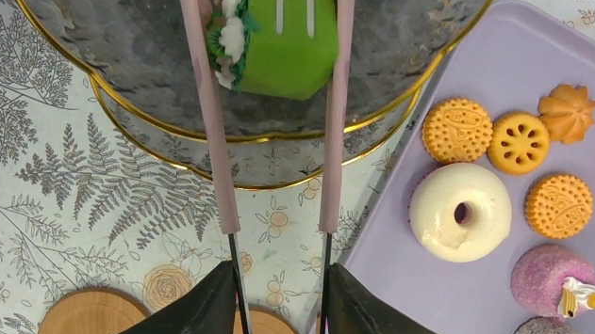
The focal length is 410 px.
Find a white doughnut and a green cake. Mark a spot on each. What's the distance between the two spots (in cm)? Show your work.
White doughnut: pixel (460, 183), depth ≈ 27.2 cm
Green cake: pixel (272, 58), depth ≈ 11.4 cm
Offset across the image ≈ 12.4 cm
Depth offset = 27.2 - 11.4 = 15.8 cm
Distance = sqrt(offset across the image^2 + depth offset^2) = sqrt(12.4^2 + 15.8^2) = 20.1 cm
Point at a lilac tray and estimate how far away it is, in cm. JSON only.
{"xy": [521, 54], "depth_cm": 29.5}
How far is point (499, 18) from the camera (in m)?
0.292
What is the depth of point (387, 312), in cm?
9.5
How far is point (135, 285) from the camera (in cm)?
30.4
